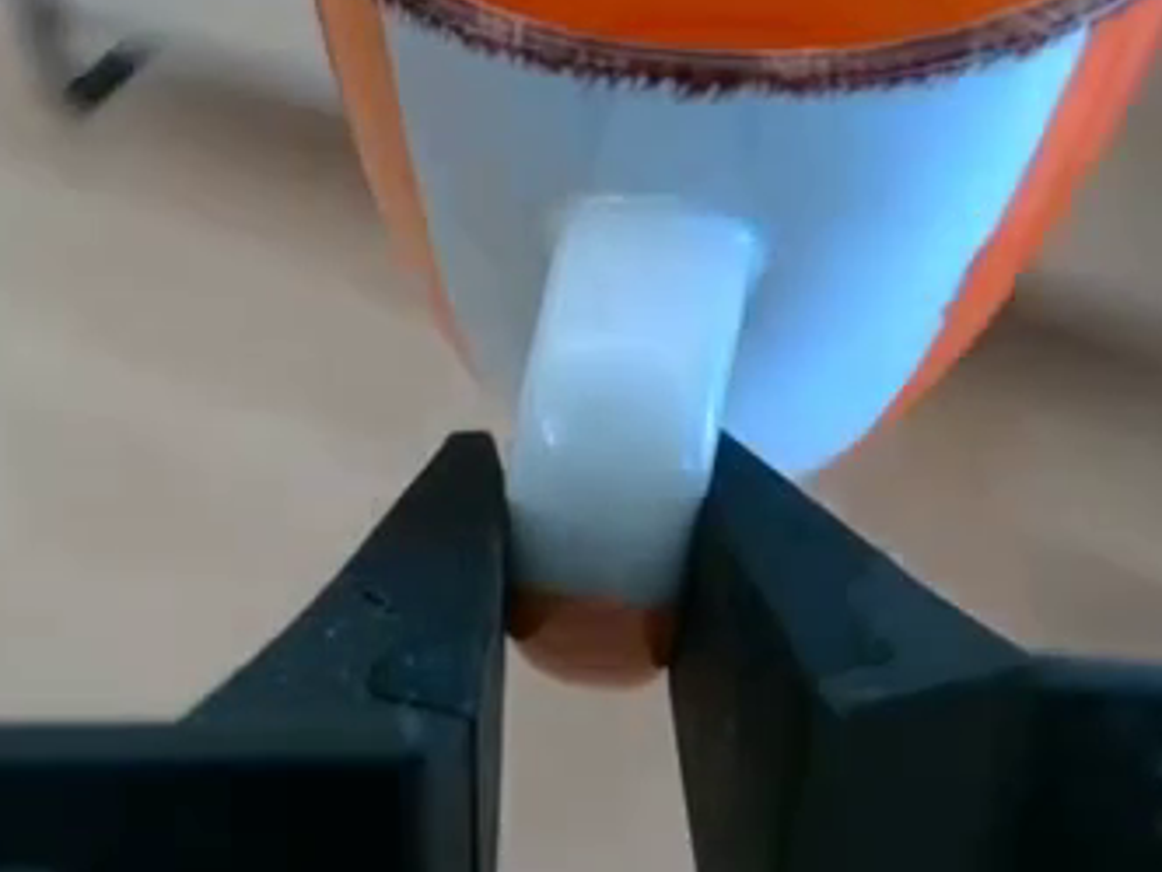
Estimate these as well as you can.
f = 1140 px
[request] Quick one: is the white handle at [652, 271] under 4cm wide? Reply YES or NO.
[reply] YES
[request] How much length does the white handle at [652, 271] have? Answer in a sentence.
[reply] Physically, the white handle at [652, 271] is about 3cm in length.
